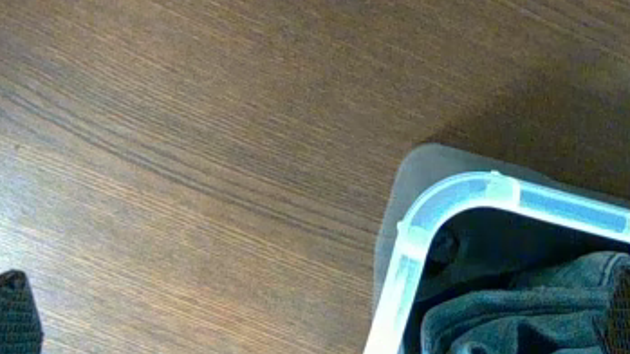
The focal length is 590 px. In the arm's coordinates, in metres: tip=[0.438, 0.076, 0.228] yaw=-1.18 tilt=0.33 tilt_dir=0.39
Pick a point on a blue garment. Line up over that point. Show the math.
Blue garment: pixel (511, 353)
Going straight down, the gripper lands at: (326, 100)
Offset right in the picture ~ 0.067 m
Offset up in the picture ~ -0.073 m
Picture right, in the arm's axes = (cos(yaw), sin(yaw)) = (cos(-1.18), sin(-1.18)) = (0.381, -0.925)
Picture up, in the arm's axes = (-sin(yaw), cos(yaw)) = (0.925, 0.381)
Move = offset right * picture right + offset up * picture up = 0.067 * (0.381, -0.925) + (-0.073) * (0.925, 0.381) = (-0.042, -0.090) m
New position = tip + move = (0.438, 0.076) + (-0.042, -0.090) = (0.396, -0.014) m
Distance to move = sqrt((-0.042)**2 + (-0.090)**2) = 0.099 m
Already lined up (within 0.02 m)? 0.099 >= 0.02, so no
